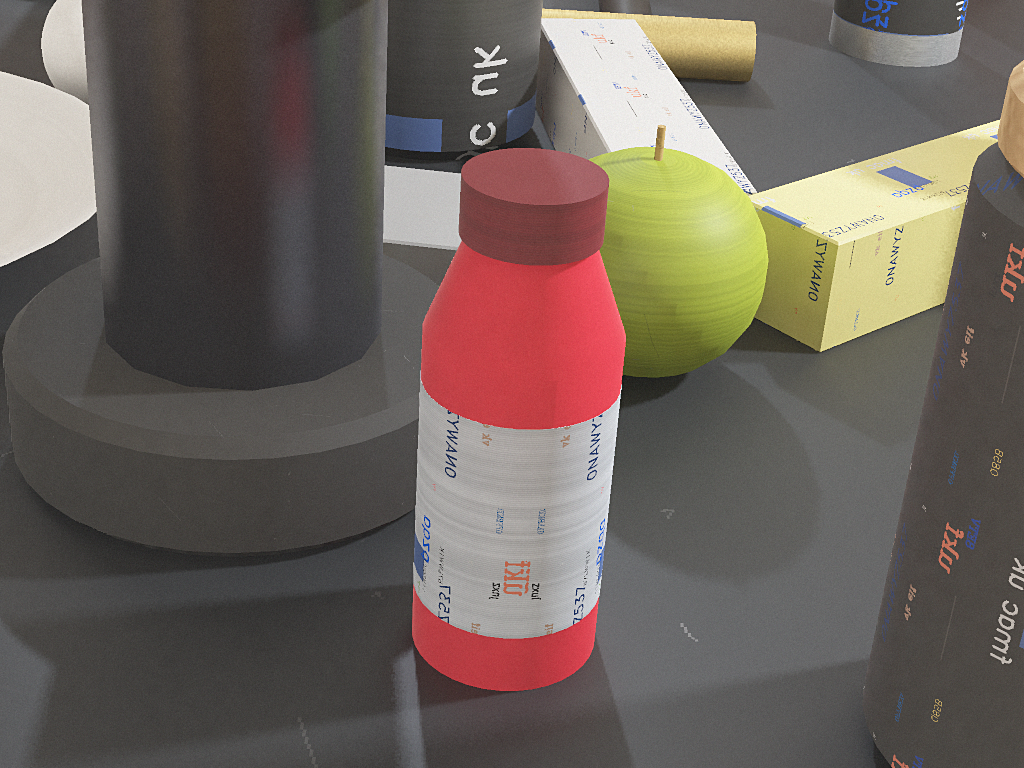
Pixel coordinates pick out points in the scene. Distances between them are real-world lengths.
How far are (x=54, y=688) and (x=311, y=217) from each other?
0.406 ft

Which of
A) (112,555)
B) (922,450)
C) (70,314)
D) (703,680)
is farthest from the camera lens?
(70,314)

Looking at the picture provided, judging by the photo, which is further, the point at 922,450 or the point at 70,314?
the point at 70,314

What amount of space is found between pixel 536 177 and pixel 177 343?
119 millimetres

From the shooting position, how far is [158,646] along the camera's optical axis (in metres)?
0.375

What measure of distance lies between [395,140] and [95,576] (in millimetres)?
281

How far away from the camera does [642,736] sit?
358 mm

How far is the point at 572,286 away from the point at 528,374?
0.020 metres

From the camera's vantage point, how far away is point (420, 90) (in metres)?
0.622

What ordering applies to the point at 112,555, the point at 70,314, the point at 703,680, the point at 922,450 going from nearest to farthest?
the point at 922,450 < the point at 703,680 < the point at 112,555 < the point at 70,314

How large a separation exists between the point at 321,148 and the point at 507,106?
0.861 feet

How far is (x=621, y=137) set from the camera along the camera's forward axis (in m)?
0.575

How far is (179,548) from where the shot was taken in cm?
40.1

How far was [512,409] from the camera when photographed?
1.089ft

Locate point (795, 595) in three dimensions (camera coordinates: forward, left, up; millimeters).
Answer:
(406, -70, -53)

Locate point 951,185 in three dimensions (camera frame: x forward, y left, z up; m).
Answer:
(0.547, -0.147, 0.066)

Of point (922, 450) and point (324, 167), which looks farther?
point (324, 167)

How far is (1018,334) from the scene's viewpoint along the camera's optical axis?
28.8cm

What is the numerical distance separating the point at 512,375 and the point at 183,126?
0.105 metres

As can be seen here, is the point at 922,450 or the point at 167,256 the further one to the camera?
the point at 167,256

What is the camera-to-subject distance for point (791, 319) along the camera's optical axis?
0.524 meters

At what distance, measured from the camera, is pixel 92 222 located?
0.573 meters

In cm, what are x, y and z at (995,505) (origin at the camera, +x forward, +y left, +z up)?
(30.2, -8.9, -2.2)
